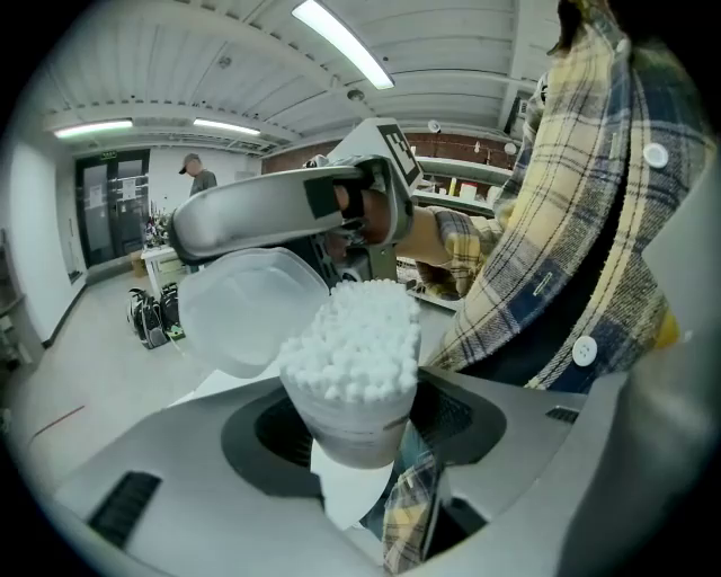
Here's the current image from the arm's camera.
Operator: How far is point 297,134 from me, looking through this camera?
Robot: 3.06 m from the camera.
Operator: Does point 256,174 sit beyond the 2.7 m mark from the camera?
Robot: Yes.
Operator: Camera-to-point 433,168 range?
Robot: 1.87 m, roughly.
